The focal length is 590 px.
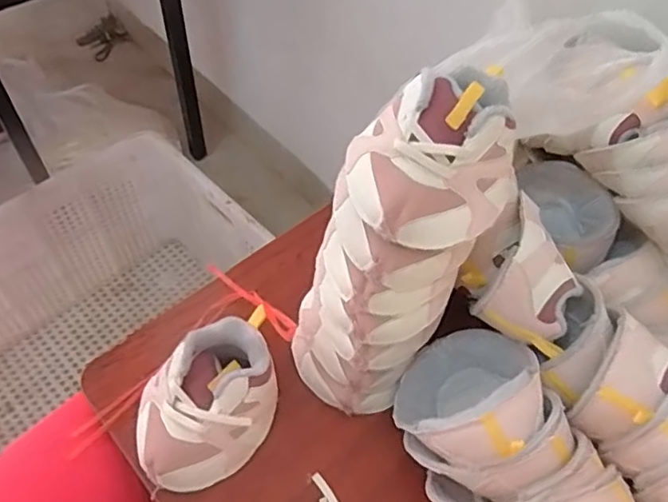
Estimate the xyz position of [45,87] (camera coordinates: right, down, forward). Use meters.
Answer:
(-0.630, -0.356, 1.287)

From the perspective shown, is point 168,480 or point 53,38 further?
point 53,38

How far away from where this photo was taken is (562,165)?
0.597 m

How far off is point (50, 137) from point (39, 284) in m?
0.452

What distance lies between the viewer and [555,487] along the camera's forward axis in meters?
0.391

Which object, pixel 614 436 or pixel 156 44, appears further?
pixel 156 44

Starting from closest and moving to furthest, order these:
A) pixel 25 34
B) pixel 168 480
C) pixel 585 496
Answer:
pixel 585 496 → pixel 168 480 → pixel 25 34

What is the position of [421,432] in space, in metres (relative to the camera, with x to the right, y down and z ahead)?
(0.065, 0.135, 0.439)

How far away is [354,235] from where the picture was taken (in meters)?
0.419

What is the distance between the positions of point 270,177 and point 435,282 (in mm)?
991

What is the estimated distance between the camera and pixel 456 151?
38.2cm

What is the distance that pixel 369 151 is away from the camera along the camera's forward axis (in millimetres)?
406

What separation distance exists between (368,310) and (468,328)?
0.423ft

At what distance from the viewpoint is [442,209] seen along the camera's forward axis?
0.388 meters

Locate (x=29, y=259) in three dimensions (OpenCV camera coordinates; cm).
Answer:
(-52.1, 1.4, 100.8)

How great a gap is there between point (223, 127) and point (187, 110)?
0.313 feet

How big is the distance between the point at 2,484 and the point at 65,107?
0.986 meters

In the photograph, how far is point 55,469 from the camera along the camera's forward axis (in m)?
0.475

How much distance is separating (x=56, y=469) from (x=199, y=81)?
3.440 ft

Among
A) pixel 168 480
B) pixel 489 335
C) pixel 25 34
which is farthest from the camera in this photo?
pixel 25 34

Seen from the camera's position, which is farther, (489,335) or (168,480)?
(489,335)

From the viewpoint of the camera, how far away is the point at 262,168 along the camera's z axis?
1.395 meters

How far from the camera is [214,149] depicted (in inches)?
55.36
